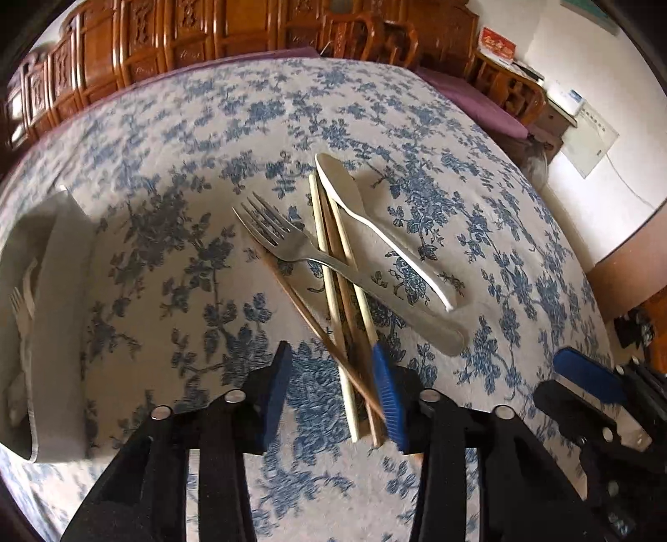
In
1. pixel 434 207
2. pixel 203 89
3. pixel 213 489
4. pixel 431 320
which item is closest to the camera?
pixel 213 489

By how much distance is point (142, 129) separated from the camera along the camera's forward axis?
23.0 centimetres

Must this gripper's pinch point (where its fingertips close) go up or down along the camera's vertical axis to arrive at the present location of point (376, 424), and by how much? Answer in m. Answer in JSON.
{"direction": "down", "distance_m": 0.043}

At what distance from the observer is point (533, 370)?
0.153 meters

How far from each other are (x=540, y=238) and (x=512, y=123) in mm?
864

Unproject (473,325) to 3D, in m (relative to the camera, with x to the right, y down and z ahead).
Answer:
(0.101, 0.030, 0.164)

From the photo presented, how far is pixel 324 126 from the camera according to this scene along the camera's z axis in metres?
0.249

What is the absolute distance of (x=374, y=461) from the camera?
0.118 m

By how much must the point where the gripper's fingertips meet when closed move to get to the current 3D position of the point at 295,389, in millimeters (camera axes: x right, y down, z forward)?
(-20, 23, 2)

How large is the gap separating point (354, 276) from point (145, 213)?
18.3 cm

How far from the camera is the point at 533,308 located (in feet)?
0.589

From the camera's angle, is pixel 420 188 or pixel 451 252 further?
pixel 420 188

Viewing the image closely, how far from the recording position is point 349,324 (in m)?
0.151

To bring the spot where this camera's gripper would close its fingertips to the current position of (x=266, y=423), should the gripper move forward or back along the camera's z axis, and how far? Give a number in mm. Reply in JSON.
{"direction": "back", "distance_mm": 60}

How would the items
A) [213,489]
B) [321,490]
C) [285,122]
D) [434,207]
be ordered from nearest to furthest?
1. [213,489]
2. [321,490]
3. [434,207]
4. [285,122]

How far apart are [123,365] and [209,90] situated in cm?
40.1

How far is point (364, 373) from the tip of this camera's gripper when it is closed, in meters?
0.026

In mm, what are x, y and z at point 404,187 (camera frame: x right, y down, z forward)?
(65, -87, 216)

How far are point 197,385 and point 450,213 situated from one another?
23.9cm

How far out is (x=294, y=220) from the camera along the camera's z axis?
18.3cm

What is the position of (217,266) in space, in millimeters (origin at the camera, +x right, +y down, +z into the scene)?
(-77, -12, 159)

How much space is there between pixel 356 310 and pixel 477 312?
0.095 meters

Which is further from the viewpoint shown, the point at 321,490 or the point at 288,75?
the point at 288,75

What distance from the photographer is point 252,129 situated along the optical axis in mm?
234

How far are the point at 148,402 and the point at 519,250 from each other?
0.332 m

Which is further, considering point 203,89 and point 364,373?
point 203,89

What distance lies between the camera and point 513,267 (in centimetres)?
19.6
